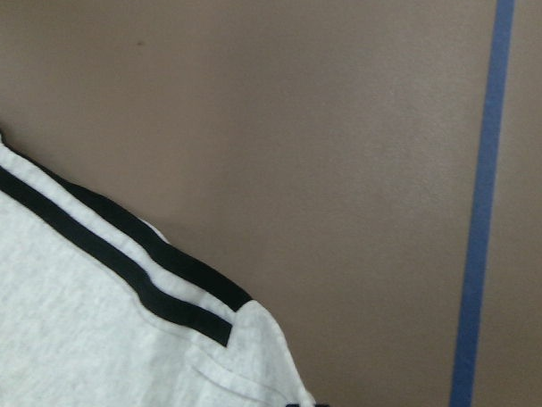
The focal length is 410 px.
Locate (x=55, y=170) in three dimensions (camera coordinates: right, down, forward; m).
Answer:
(-0.127, -0.019, 0.244)

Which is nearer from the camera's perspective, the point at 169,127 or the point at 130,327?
the point at 130,327

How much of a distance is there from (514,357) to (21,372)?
242mm

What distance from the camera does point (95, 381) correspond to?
20.6cm

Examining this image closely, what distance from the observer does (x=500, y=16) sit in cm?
24.7

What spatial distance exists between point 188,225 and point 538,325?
18.4 cm

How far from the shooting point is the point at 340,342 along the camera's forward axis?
0.206 meters

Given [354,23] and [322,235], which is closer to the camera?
[322,235]

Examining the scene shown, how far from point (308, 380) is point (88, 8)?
26.9 cm

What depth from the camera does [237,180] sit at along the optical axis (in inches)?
9.20

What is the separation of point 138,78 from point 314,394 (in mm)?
208

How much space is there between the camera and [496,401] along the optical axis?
19.3 cm

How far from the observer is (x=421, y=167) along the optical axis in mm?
226

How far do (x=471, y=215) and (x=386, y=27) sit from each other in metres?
0.124

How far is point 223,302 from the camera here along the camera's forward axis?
0.703 feet

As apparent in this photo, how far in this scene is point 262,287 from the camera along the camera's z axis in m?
0.216

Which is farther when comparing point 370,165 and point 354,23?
point 354,23

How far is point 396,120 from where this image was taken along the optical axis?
23.5 cm

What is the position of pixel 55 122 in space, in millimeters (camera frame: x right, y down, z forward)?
(-132, -50, 254)

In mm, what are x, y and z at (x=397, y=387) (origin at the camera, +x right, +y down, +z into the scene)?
(61, 89, 198)
